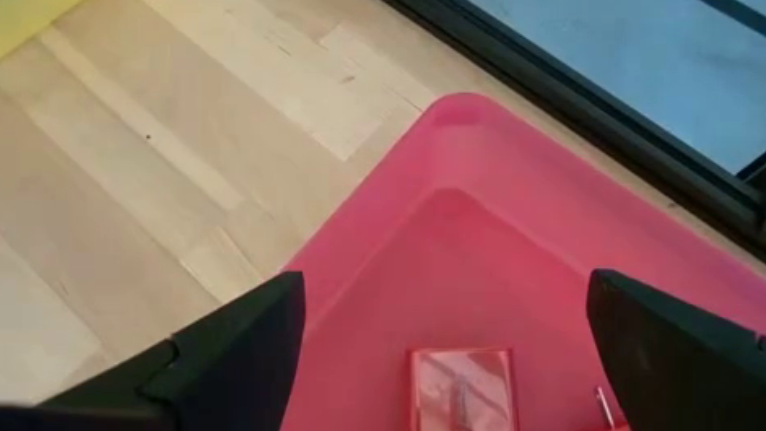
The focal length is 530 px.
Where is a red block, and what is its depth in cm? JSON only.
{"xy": [459, 413], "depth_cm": 20.8}
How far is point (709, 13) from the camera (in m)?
1.443
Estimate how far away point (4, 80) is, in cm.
29.4
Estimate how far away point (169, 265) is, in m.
0.257
